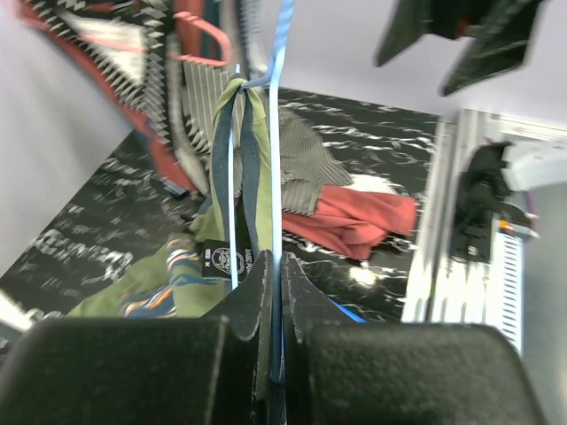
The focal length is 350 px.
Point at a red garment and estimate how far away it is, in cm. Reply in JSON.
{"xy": [351, 220], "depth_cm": 60.0}
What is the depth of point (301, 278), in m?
0.11
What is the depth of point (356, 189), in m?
0.69
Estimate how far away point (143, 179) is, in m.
0.76
